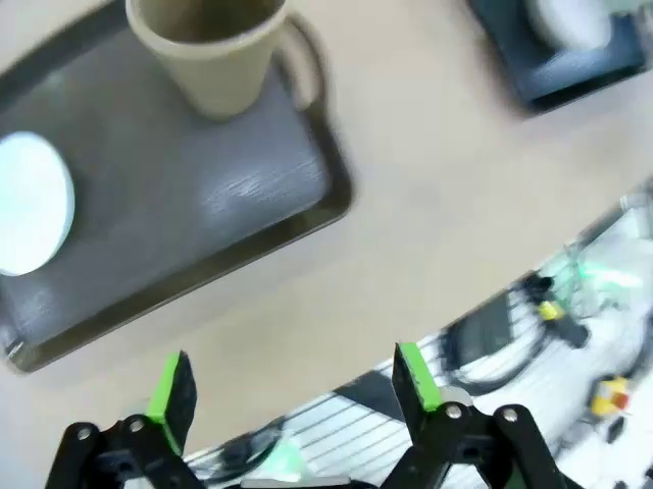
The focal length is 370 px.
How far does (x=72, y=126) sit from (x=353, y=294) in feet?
1.040

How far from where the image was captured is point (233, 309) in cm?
33.3

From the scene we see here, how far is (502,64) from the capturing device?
351 mm

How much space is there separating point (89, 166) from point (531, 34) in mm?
515

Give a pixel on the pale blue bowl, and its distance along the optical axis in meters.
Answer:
(31,204), 0.243 meters

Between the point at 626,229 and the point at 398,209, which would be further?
the point at 626,229

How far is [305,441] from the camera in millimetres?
512

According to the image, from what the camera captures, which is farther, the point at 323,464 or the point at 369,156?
the point at 323,464

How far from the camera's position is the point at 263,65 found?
0.216 metres

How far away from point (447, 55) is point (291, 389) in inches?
15.06

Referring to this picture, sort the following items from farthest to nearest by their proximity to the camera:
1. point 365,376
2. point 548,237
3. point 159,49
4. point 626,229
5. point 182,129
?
1. point 626,229
2. point 365,376
3. point 548,237
4. point 182,129
5. point 159,49

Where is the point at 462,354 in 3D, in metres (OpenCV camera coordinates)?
(0.224, 0.159, 0.533)

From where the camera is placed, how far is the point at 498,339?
0.544 meters

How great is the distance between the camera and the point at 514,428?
0.088 metres

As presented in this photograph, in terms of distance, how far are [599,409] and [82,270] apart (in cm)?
96.4

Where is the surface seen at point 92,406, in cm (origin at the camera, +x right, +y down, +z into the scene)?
(-23.6, 16.2, 31.3)

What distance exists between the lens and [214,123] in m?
0.307

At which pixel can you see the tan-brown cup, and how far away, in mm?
(209, 46), 151 mm

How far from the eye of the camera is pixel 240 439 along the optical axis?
1.533 feet
